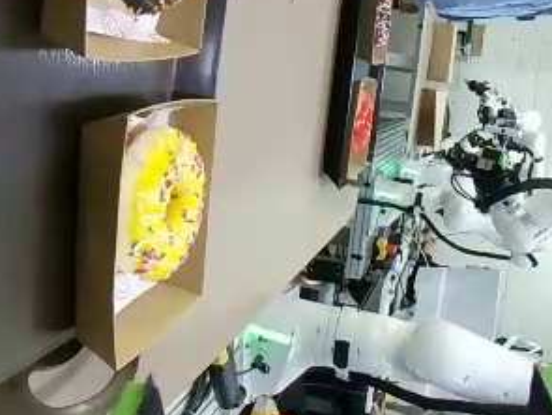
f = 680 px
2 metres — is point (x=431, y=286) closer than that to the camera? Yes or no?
No
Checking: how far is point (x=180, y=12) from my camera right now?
Around 0.401 metres
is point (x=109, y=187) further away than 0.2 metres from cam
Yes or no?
Yes
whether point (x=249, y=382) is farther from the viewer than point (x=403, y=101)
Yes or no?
No
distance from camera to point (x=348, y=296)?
Around 2.887 metres
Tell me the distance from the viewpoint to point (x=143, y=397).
Around 0.126 metres
